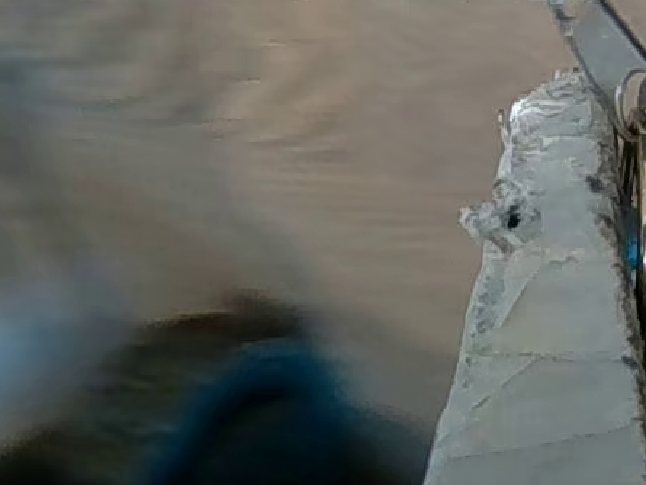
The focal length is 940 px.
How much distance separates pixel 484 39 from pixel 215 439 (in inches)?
9.02

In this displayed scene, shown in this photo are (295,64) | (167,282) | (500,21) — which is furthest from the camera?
(167,282)

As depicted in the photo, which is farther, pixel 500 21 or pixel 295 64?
pixel 295 64

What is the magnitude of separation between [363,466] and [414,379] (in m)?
0.071

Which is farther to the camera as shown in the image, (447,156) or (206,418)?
(206,418)

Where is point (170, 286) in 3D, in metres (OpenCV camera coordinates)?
(-0.075, 0.022, 0.528)

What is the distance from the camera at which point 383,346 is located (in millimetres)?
449

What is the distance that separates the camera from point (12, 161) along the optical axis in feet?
1.836

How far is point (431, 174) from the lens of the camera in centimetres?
37.9

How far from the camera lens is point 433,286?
410mm

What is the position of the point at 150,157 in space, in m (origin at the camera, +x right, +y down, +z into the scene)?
(-0.080, -0.042, 0.484)

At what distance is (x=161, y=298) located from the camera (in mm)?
540

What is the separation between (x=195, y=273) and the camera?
0.509 meters

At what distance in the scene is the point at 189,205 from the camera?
48.5cm

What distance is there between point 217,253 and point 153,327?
0.090 m

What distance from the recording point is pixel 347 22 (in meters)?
0.367

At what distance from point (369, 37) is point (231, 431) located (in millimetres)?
201
